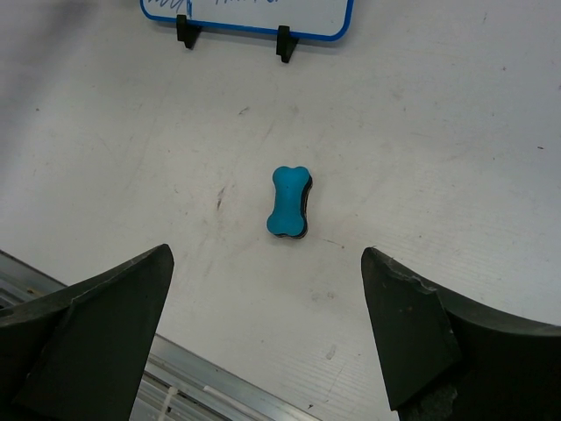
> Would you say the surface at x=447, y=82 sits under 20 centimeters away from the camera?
No
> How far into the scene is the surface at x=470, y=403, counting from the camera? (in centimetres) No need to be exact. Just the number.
7
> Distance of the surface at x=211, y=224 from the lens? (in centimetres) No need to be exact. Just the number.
39
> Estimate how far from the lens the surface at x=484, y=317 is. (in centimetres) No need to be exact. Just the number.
8
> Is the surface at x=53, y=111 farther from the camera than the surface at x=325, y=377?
Yes
